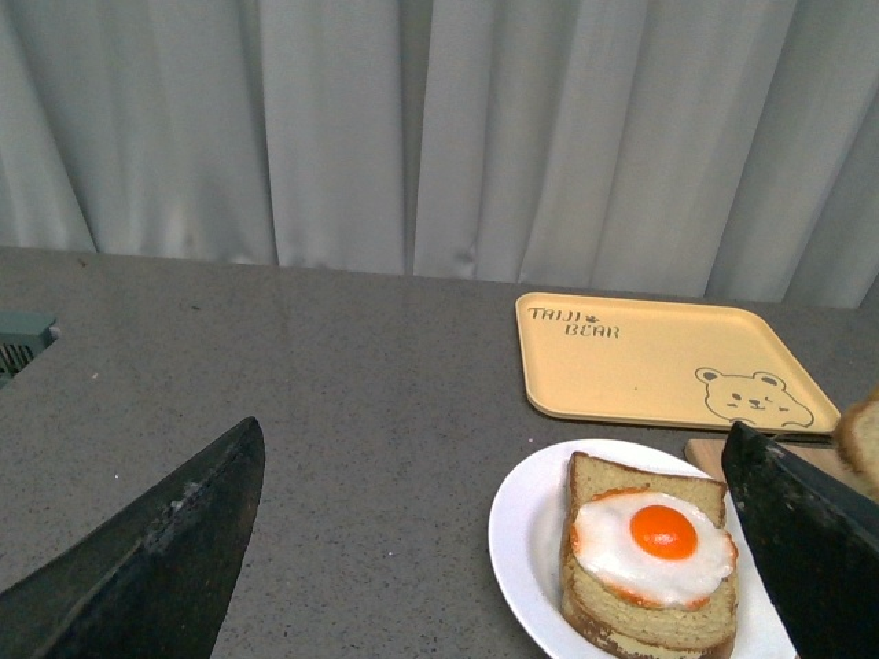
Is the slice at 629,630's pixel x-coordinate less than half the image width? no
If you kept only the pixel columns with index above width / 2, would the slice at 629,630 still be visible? yes
